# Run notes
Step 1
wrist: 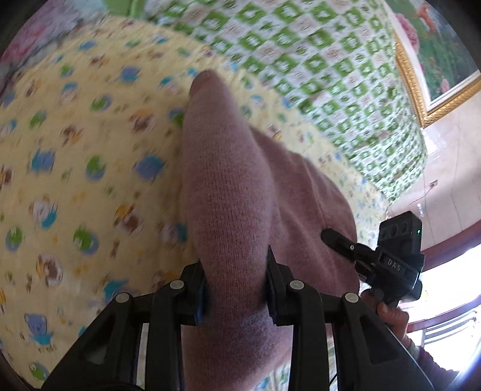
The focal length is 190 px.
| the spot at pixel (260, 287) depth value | 8.9 centimetres |
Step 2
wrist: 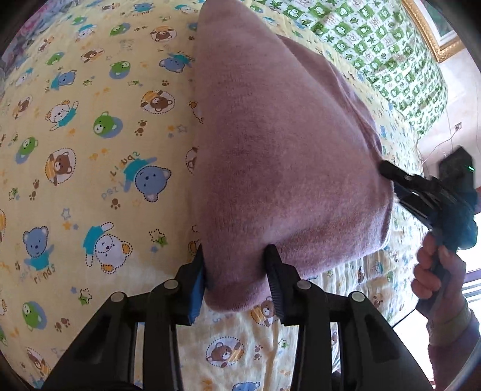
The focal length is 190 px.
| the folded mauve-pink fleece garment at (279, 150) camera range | 9.1 centimetres |
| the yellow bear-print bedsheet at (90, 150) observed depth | 10.5 centimetres |
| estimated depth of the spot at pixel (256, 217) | 9.1 centimetres |
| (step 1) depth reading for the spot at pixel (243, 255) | 9.2 centimetres |
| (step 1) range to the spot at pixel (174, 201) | 18.7 centimetres |
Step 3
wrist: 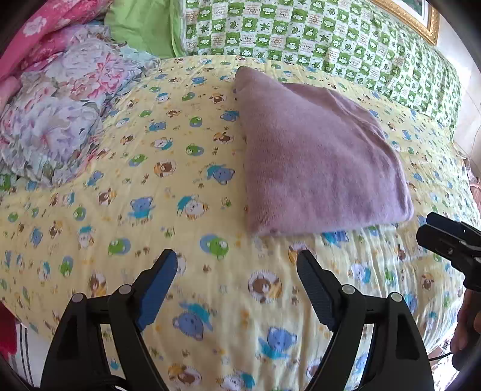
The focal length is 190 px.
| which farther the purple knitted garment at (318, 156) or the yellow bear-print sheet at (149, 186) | the yellow bear-print sheet |
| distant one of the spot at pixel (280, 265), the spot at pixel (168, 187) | the spot at pixel (168, 187) |
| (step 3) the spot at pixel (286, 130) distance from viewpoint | 18.4 centimetres |
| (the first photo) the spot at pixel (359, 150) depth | 46.2 centimetres |
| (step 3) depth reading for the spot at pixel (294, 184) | 17.2 centimetres |
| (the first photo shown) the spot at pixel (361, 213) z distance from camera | 47.0 centimetres |
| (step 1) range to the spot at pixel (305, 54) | 24.7 centimetres |
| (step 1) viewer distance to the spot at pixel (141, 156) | 17.6 centimetres |
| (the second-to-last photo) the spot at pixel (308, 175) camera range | 10.1 centimetres |
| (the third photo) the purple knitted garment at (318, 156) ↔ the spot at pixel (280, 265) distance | 11.5 centimetres |
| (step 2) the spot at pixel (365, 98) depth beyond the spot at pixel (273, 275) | 22.6 centimetres |
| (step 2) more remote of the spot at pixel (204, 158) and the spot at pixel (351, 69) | the spot at pixel (351, 69) |
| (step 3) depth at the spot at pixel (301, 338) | 12.8 centimetres |
